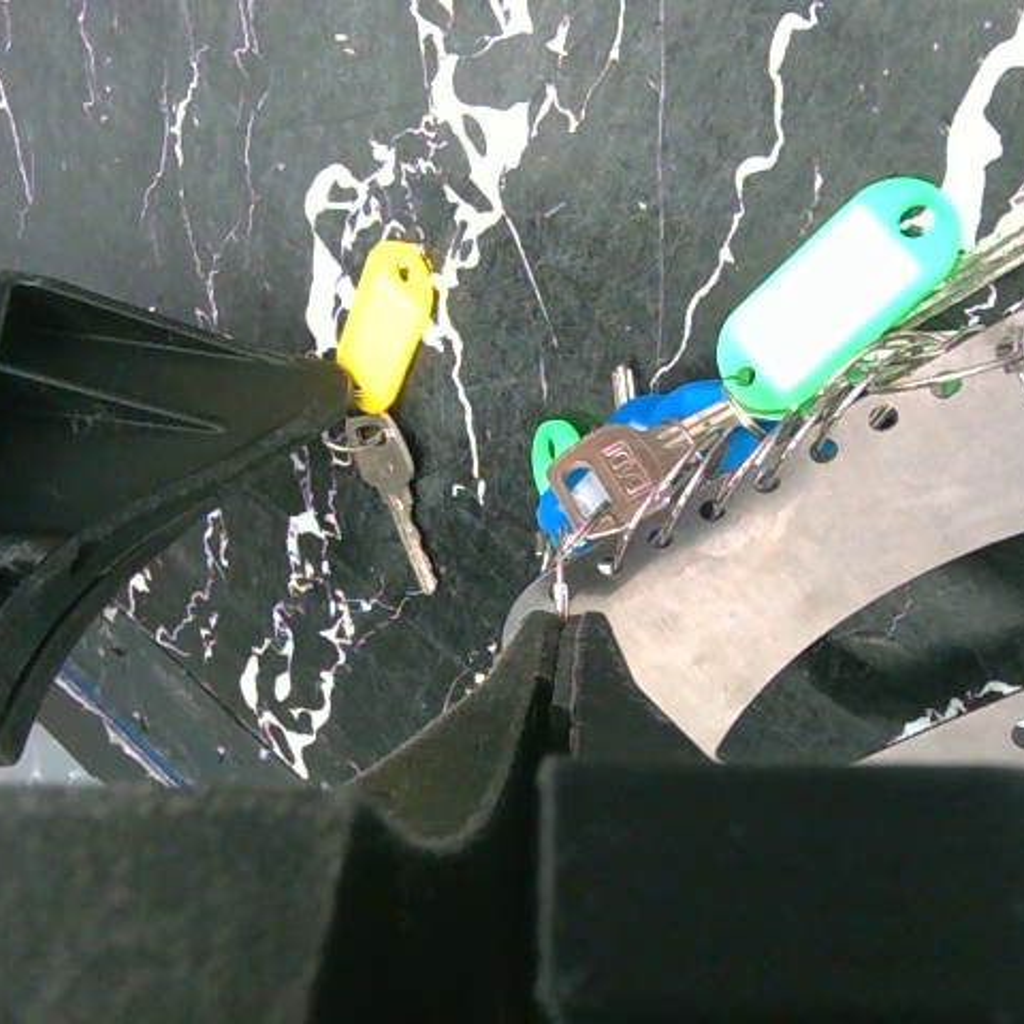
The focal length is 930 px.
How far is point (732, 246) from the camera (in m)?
0.18
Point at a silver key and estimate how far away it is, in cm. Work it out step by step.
Pixel: (380, 449)
Opposite edges: (367, 417), (432, 591)
Span in pixels = √((432 − 367)² + (591 − 417)²) = 186 px
True span ≈ 5.2 cm
Distance from the camera = focal length × true span / span in pixels = 930 × 5.2 / 186 = 26.0 cm
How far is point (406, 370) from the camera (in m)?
0.24
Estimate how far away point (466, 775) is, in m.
0.08
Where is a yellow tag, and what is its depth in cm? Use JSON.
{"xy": [393, 297], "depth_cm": 22.5}
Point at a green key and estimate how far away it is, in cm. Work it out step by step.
Pixel: (884, 250)
Opposite edges: (731, 394), (941, 197)
Span in pixels = √((941 − 731)² + (394 − 197)²) = 288 px
True span ≈ 4.8 cm
Distance from the camera = focal length × true span / span in pixels = 930 × 4.8 / 288 = 15.5 cm
